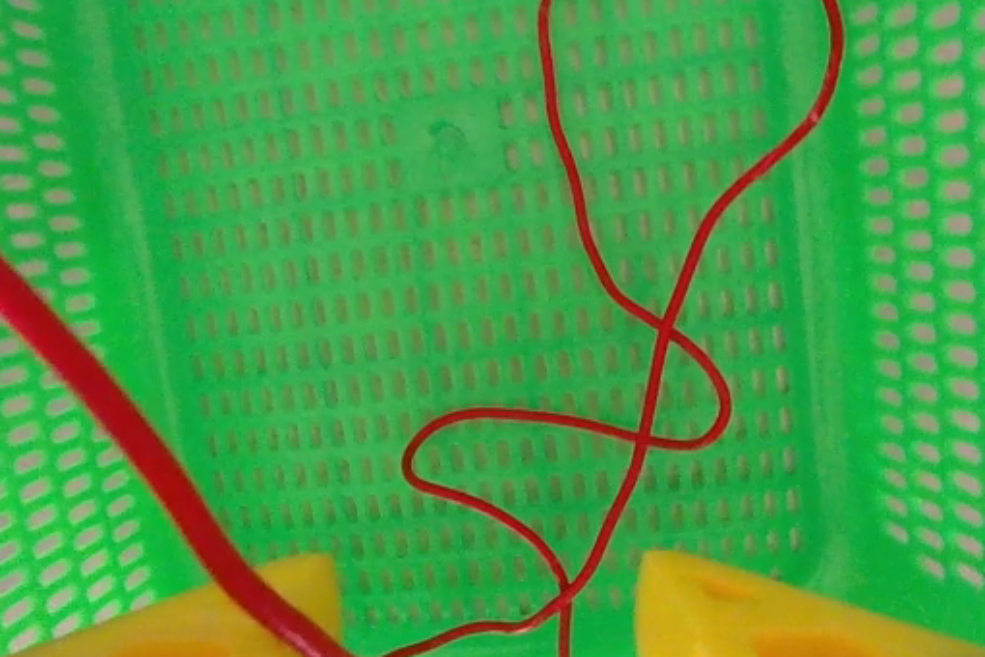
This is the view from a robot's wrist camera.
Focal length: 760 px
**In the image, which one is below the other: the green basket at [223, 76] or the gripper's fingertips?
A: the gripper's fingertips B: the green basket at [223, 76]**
A

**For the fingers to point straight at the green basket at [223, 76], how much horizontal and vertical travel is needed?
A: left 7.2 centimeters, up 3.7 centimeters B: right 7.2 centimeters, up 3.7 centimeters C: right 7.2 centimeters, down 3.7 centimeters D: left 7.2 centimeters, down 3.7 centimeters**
A

